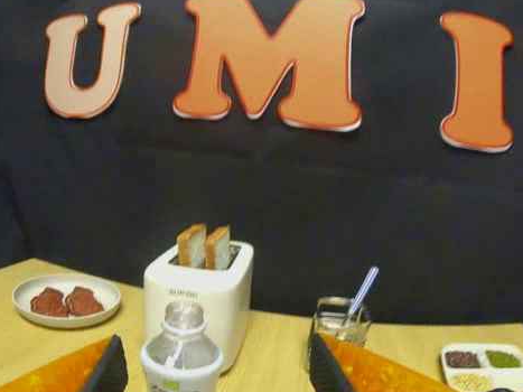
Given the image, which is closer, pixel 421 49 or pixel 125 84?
pixel 421 49

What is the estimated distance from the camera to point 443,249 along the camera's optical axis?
543 millimetres

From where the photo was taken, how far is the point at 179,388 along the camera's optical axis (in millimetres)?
189

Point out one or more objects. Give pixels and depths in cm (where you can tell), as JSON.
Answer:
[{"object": "white toaster", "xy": [200, 290], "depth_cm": 37.8}, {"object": "white plate", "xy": [66, 300], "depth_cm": 50.8}, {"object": "glass cup", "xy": [339, 321]}, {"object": "small clear bottle", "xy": [180, 388]}]

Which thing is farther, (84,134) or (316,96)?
(84,134)

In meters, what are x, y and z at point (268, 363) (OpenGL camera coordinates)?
(0.014, -0.247, -0.428)

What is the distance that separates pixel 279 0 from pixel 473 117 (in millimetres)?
402

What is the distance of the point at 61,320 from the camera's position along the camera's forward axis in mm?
431

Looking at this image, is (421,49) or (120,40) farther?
(120,40)

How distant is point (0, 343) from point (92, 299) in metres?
0.178

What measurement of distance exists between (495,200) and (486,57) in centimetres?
27.2

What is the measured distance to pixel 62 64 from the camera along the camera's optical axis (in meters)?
0.699

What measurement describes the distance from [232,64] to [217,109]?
0.315 feet

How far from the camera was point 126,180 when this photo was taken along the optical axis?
0.668 m

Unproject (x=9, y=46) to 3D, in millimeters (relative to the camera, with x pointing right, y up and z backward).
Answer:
(-669, 471, -742)

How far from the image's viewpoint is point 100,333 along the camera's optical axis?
0.453 metres

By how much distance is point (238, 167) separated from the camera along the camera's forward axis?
608mm

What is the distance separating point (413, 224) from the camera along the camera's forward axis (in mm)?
551
